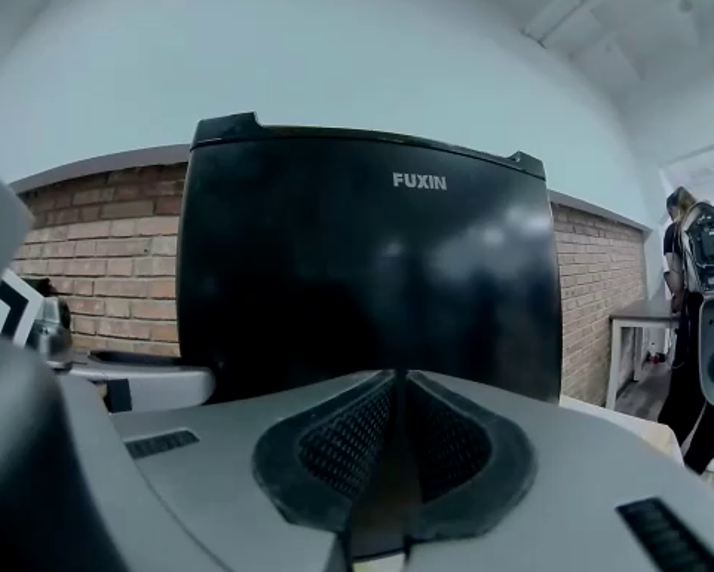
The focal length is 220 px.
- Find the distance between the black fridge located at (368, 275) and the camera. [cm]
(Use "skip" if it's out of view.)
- approximately 18.0 centimetres
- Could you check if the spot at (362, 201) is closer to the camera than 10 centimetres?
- no
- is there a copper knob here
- no
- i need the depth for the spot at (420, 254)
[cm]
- approximately 18.6 centimetres
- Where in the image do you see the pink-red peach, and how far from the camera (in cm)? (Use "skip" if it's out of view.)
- skip
